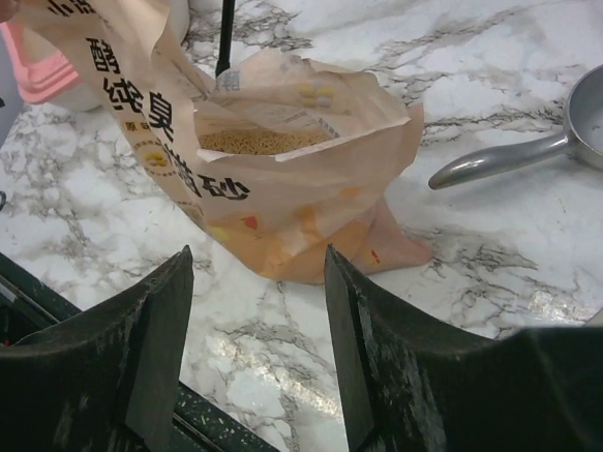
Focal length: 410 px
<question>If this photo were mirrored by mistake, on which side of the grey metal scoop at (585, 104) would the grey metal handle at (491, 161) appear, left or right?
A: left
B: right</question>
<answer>B</answer>
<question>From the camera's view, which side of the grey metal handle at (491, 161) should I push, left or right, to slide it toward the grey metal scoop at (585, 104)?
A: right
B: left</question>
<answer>B</answer>
